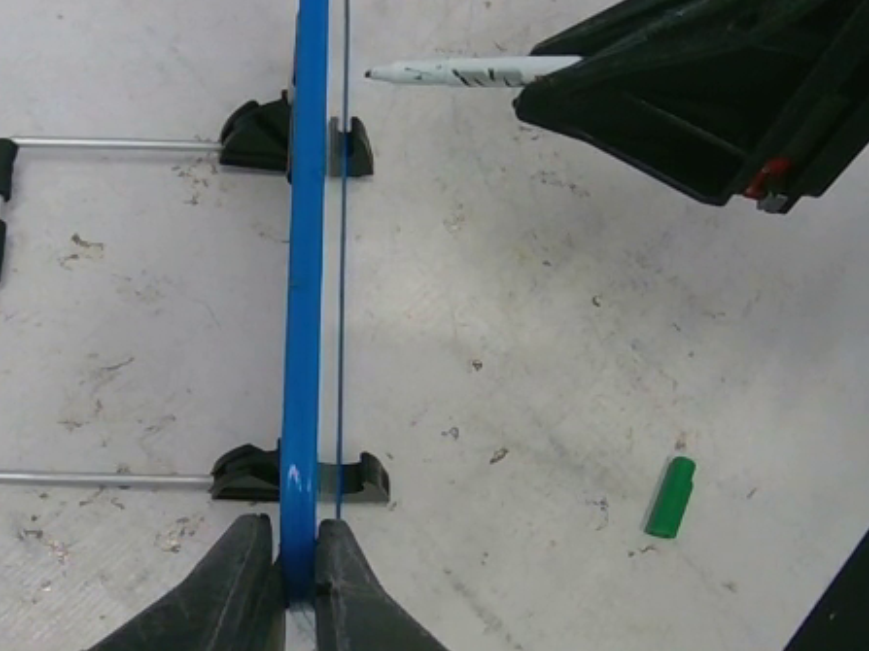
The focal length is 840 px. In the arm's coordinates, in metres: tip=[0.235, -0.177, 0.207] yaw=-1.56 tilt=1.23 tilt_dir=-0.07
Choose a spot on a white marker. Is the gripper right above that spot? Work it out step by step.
White marker: at (469, 70)
Spot straight below the gripper: (199, 641)
Gap right in the image ~ 0.075 m
Gap up in the image ~ 0.193 m
Image right, in the arm's axes = (cos(yaw), sin(yaw)) = (cos(-1.56), sin(-1.56)) = (0.011, -1.000)
Image up, in the arm's axes = (-sin(yaw), cos(yaw)) = (1.000, 0.011)
Move = gap right * image right + gap up * image up = 0.075 * (0.011, -1.000) + 0.193 * (1.000, 0.011) = (0.194, -0.073) m
Target = tip + move = (0.235, -0.177) + (0.194, -0.073) = (0.429, -0.250) m
Distance to move = sqrt(0.194**2 + (-0.073)**2) = 0.207 m
Lined up (within 0.02 m)? 0.207 >= 0.02, so no
